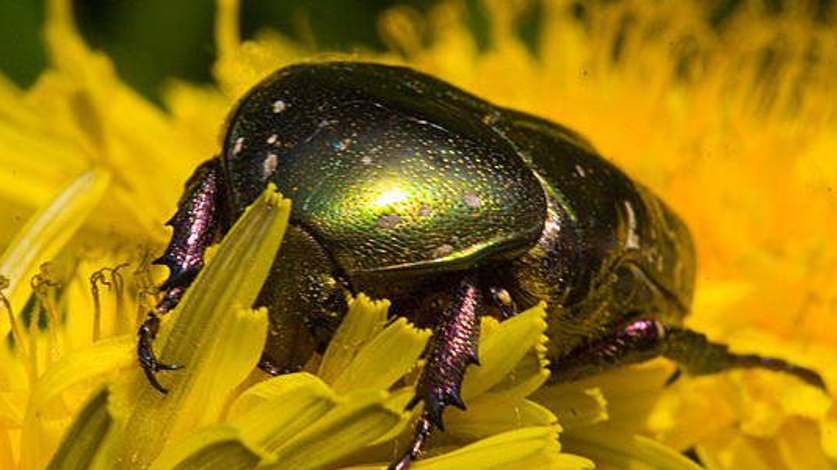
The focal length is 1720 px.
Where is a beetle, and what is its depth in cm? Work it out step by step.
Position in the image: (439, 232)
Edges: (195, 176), (820, 378)
Size in the image = √((820 − 195)² + (378 − 176)²) = 657 px
Actual size ≈ 2.0 cm
Depth = focal length × actual size / size in the image = 1720 × 2.0 / 657 = 5.2 cm
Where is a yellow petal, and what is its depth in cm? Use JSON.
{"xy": [204, 332], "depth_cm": 5.0}
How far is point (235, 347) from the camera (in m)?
0.049
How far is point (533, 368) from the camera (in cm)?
5.2
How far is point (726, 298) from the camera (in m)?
0.067
